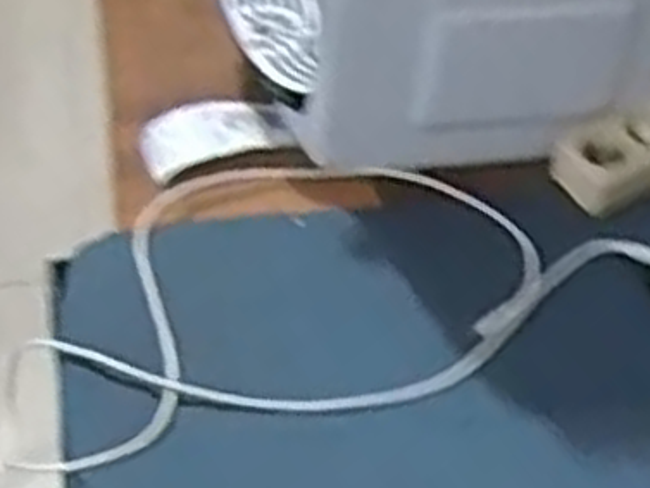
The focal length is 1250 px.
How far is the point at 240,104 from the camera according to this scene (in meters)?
1.031

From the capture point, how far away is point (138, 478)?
0.773 meters

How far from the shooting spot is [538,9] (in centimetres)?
92.2

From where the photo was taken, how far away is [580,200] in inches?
38.49

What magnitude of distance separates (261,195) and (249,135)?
2.32 inches

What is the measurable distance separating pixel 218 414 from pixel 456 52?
329mm

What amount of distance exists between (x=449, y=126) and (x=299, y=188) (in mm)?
128

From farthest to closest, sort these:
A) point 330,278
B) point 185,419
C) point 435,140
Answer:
point 435,140
point 330,278
point 185,419

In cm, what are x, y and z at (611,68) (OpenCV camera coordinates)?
(21.8, -13.5, 96.3)

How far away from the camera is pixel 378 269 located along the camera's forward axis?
90.1cm

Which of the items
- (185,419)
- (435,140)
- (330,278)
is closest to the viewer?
(185,419)

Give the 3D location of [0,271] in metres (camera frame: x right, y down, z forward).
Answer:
(-0.508, 0.044, 1.938)

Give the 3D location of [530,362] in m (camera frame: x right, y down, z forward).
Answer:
(0.141, 0.082, 0.871)

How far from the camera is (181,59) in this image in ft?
3.615

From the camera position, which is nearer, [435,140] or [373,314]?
[373,314]

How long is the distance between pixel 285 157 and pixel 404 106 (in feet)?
0.356

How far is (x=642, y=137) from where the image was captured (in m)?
0.995

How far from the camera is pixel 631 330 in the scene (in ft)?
2.925

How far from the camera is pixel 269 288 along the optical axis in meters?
0.905

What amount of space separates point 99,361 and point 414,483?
0.232 meters

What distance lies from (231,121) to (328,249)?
0.171m

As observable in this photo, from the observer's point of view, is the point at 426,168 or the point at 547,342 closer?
the point at 547,342

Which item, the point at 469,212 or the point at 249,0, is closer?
the point at 469,212
